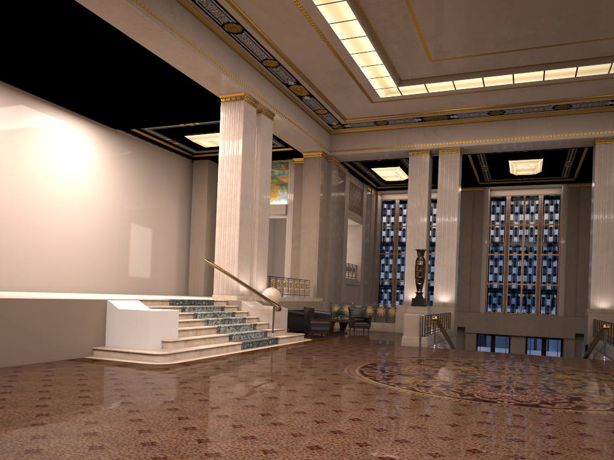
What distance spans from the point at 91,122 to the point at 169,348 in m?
10.5

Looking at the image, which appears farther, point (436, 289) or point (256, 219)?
point (436, 289)

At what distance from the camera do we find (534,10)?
12086 mm

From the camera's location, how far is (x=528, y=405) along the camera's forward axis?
605 cm

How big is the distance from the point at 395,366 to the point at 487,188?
17426mm

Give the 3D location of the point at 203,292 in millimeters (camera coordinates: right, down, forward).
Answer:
(-4051, 2444, 20909)

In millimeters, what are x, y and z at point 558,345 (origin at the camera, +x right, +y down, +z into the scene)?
(10845, 4962, 22768)

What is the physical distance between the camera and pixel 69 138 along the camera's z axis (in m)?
16.2

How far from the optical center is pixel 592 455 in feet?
13.3

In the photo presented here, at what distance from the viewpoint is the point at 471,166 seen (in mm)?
21305

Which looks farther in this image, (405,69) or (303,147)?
(303,147)

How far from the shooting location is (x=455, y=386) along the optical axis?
722cm

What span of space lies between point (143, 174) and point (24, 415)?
15.4m

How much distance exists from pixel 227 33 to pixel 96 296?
22.2 feet

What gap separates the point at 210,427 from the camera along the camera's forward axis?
14.6 feet

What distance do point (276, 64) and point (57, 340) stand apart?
9.45 m

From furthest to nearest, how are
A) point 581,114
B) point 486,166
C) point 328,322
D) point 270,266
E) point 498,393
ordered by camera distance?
1. point 270,266
2. point 486,166
3. point 581,114
4. point 328,322
5. point 498,393

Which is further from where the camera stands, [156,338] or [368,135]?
[368,135]

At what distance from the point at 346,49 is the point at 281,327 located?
717 cm

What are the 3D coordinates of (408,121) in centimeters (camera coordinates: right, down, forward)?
(347, -366, 1890)

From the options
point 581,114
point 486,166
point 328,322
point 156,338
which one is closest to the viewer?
point 156,338

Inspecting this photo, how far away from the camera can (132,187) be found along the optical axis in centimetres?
1871

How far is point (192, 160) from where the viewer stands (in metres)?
21.7
